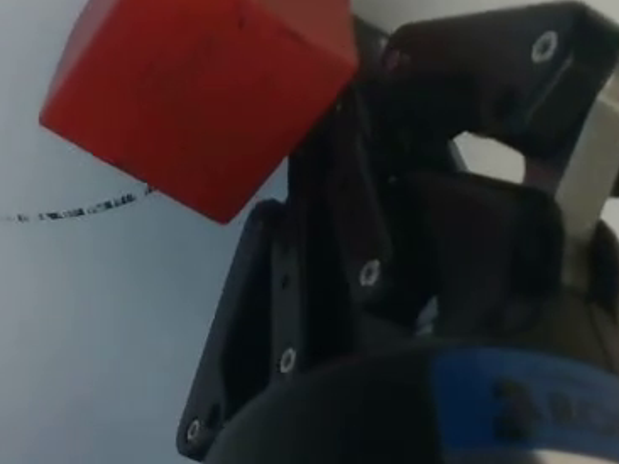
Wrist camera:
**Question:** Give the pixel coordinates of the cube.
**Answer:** (197,41)

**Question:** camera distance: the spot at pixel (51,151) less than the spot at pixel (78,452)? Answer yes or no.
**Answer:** yes

